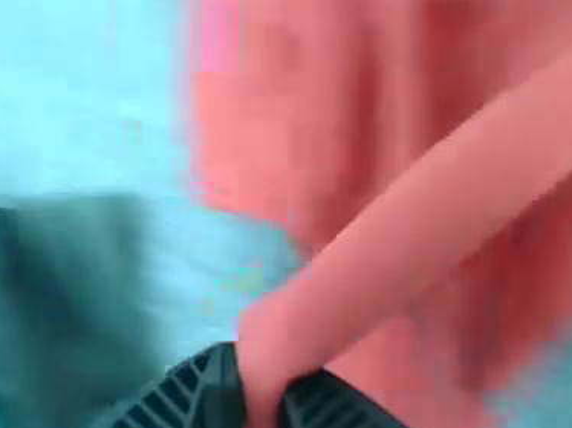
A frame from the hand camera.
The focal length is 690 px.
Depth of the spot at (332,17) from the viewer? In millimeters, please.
Approximately 248 millimeters
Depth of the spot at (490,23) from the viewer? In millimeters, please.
Approximately 222 millimeters
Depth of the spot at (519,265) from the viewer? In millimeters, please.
Approximately 229 millimeters
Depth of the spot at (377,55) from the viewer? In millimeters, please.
Approximately 242 millimeters
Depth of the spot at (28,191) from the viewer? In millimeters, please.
Approximately 276 millimeters
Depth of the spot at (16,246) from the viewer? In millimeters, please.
Approximately 265 millimeters
